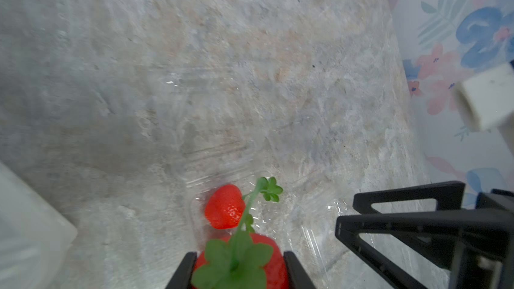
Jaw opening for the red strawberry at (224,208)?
Maybe 3.4 centimeters.
